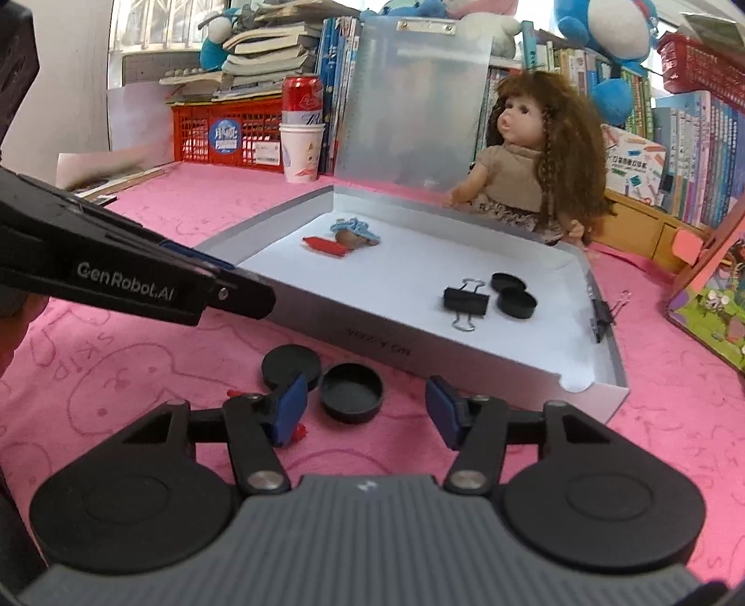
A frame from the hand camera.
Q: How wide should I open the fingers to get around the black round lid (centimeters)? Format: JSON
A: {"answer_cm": 3.1}
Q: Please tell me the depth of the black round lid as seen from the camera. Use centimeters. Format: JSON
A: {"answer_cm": 16.3}
